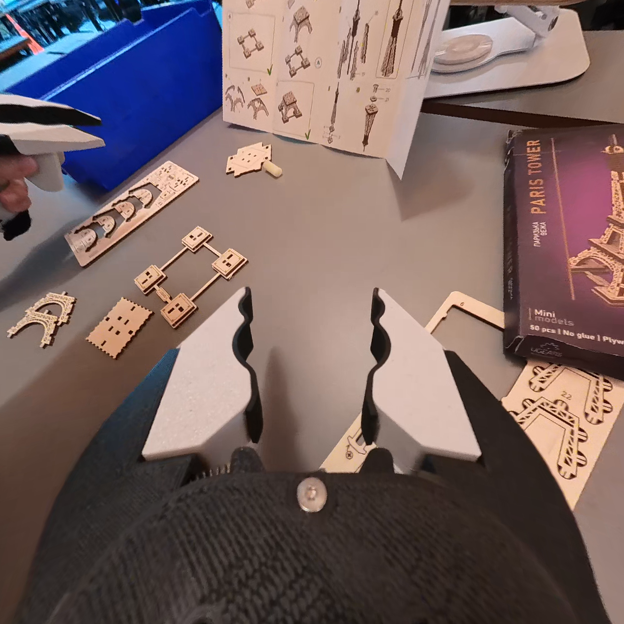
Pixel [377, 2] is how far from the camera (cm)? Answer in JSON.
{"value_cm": 20.9}
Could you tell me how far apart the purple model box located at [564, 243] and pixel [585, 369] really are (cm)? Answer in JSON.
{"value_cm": 7.3}
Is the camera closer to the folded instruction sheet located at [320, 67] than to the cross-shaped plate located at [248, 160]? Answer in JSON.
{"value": true}
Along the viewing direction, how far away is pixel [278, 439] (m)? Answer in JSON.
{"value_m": 0.155}
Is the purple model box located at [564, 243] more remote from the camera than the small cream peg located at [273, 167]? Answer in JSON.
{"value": false}
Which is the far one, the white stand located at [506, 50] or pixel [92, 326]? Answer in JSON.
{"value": "white stand located at [506, 50]"}
